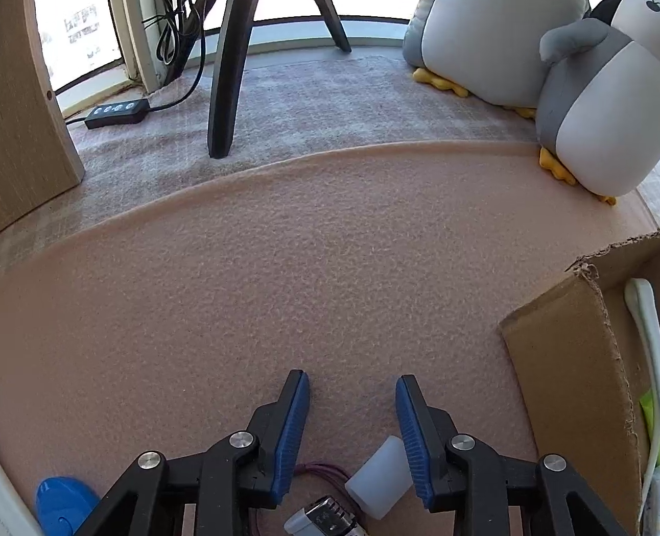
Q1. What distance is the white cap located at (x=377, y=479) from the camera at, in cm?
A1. 9.5 centimeters.

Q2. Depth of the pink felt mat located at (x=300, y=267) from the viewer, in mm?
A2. 147 millimeters.

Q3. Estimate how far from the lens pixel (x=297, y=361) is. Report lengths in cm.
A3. 12.6 centimeters.

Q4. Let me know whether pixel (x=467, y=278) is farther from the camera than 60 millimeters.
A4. Yep.

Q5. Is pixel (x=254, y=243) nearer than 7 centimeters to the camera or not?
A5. Nope.

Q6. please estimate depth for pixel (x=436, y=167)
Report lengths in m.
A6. 0.188 meters.

